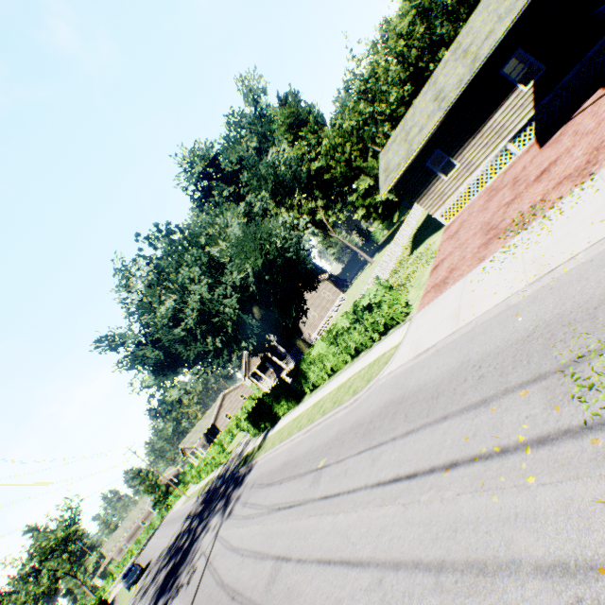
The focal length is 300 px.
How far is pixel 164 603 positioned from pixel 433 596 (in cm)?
1907

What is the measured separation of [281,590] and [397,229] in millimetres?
52074

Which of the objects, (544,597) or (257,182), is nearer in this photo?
(544,597)

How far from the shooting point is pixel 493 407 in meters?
5.40

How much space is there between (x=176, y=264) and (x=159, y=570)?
2564 cm

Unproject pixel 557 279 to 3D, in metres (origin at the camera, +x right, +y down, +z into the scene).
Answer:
(5.31, -0.48, 6.30)

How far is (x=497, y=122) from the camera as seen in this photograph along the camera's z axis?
51.2 ft

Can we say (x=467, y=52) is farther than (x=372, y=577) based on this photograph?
Yes

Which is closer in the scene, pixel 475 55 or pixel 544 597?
pixel 544 597

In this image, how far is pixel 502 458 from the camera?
458 centimetres

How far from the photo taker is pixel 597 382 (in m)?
4.11

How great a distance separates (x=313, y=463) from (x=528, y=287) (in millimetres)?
8994

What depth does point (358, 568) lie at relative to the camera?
5578 millimetres

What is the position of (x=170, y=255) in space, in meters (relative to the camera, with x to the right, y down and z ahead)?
(-6.72, -2.38, 15.41)

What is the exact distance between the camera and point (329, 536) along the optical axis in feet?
23.3

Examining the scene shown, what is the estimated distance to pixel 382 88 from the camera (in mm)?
35562

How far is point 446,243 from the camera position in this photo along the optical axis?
53.8 feet

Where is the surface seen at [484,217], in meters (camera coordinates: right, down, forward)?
(8.21, -3.82, 13.64)

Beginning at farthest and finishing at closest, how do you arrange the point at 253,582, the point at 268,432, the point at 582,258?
1. the point at 268,432
2. the point at 253,582
3. the point at 582,258

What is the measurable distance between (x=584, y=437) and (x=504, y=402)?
4.92 feet

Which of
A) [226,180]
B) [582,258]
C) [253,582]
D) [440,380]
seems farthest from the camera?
[226,180]

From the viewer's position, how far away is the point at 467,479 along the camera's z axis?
4859 mm

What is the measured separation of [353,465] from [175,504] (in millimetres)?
70657
